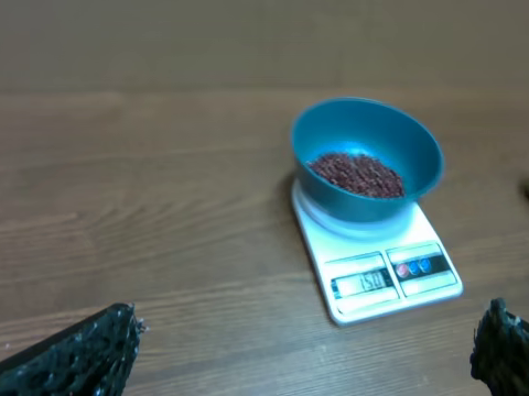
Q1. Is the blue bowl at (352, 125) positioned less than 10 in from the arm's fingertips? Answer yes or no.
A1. no

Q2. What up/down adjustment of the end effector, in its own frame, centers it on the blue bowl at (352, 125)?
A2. down 1.8 in

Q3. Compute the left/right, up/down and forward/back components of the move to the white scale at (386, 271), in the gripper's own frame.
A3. right 3.1 in, down 6.5 in and forward 9.4 in

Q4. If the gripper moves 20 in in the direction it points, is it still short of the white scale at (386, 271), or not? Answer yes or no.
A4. no

